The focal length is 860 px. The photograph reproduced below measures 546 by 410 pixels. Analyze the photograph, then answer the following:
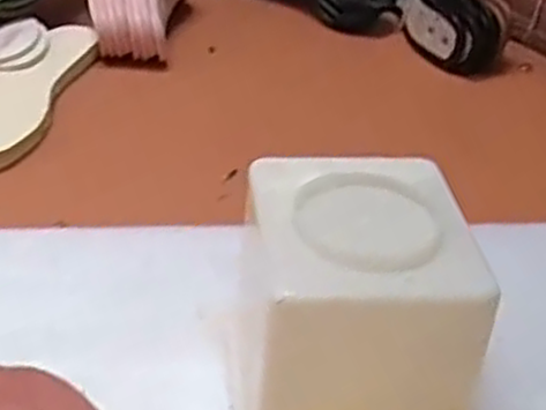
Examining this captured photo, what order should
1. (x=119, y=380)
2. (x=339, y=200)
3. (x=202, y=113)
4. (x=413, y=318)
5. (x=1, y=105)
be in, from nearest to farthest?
(x=413, y=318) → (x=339, y=200) → (x=119, y=380) → (x=1, y=105) → (x=202, y=113)

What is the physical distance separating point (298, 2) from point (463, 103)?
240mm

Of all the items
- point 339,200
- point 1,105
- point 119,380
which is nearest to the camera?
point 339,200

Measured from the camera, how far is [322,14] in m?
0.88

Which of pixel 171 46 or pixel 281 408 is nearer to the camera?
pixel 281 408

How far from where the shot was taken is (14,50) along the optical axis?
2.428 ft

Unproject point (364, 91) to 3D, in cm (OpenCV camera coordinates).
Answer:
(8.0, -10.0, 76.4)

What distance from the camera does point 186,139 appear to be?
70.2 cm

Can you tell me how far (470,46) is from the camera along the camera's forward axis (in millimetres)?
779

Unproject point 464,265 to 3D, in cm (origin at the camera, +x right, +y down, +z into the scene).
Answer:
(8.5, 2.6, 39.0)

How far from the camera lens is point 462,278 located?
380 mm

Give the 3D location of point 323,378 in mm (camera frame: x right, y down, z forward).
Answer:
(22, 74, 376)

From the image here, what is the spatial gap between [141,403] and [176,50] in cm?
43.1

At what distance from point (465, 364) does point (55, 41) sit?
521mm

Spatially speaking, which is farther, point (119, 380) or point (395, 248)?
point (119, 380)

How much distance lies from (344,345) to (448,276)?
2.18 inches

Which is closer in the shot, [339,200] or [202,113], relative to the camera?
[339,200]

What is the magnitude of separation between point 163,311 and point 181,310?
11mm

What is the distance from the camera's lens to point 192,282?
0.51 meters

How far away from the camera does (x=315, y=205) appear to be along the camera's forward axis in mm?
404

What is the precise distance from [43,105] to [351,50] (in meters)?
0.30

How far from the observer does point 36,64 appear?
72.7 centimetres

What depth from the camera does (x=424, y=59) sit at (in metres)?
0.81
